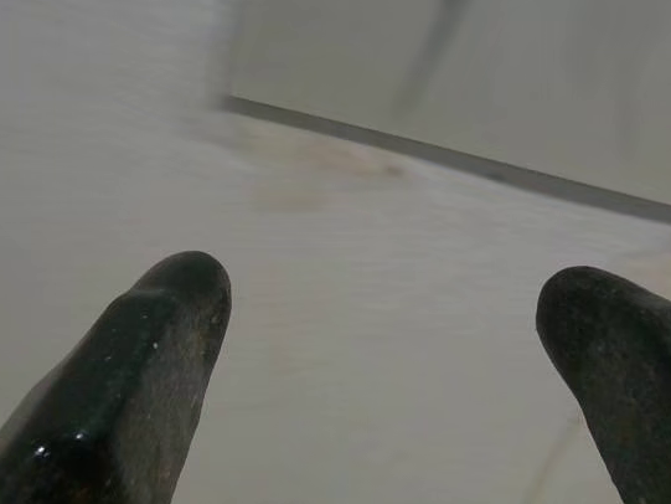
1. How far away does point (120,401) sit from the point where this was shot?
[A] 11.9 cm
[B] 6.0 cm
B
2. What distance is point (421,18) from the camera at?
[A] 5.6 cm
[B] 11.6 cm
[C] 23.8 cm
C
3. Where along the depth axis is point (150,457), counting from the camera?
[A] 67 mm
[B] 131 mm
A
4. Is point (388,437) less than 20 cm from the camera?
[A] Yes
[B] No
B
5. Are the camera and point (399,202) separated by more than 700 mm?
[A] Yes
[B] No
B
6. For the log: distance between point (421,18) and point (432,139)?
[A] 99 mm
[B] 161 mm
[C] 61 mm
C
